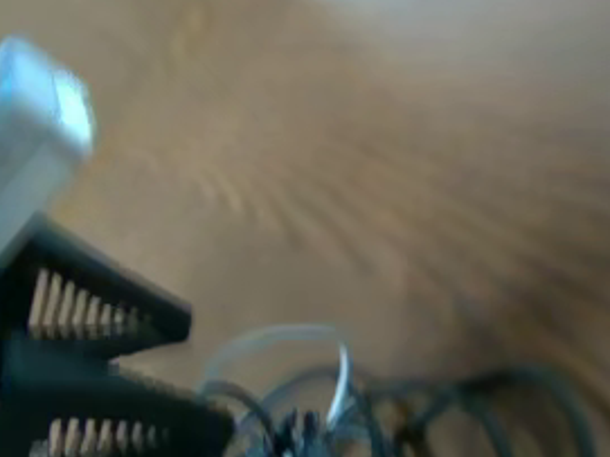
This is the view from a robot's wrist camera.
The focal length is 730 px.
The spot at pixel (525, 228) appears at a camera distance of 0.309 m.
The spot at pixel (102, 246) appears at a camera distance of 0.753 m.
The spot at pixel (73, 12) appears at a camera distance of 0.923 m.
